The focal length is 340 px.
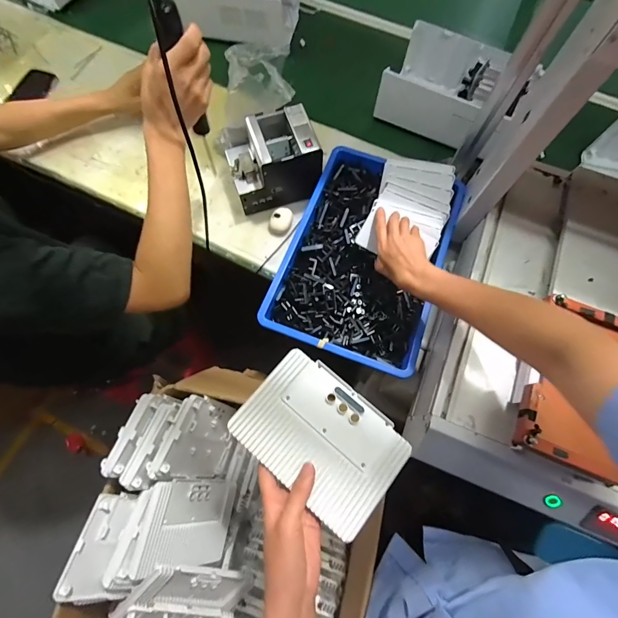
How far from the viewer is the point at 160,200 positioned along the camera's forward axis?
52.7cm

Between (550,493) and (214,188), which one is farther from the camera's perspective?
(214,188)

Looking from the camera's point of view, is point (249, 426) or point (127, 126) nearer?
point (249, 426)

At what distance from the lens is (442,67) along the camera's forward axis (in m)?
0.848

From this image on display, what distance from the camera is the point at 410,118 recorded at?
79.7 cm

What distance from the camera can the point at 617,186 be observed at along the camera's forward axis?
57.5 cm

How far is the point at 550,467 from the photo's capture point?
47.1 cm

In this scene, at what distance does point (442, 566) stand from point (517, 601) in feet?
0.833

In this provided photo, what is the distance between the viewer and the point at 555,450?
42.4 cm

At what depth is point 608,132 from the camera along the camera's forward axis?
0.755 metres

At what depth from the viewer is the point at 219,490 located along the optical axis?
25.21 inches

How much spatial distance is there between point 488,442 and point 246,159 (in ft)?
2.160

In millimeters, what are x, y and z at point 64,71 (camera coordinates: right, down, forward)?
(-629, -610, 876)

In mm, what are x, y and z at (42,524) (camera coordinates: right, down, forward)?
(-1195, 966, 1524)

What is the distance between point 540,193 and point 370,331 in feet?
1.330

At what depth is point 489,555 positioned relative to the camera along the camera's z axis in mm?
434

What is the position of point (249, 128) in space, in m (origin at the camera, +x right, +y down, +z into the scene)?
(-0.117, -0.356, 0.669)

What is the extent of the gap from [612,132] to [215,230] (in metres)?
0.901

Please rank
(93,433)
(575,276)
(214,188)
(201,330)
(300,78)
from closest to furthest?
(575,276), (214,188), (201,330), (300,78), (93,433)

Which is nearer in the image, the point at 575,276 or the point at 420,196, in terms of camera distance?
the point at 575,276

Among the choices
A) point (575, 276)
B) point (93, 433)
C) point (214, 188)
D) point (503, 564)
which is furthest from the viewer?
point (93, 433)

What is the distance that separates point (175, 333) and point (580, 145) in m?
1.096

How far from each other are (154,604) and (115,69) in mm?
1175
